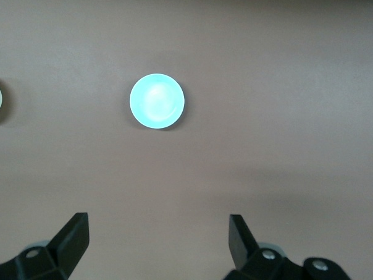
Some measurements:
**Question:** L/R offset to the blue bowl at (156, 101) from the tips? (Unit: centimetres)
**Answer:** left by 3.1 centimetres

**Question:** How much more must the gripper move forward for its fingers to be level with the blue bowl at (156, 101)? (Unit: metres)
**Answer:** 0.407 metres

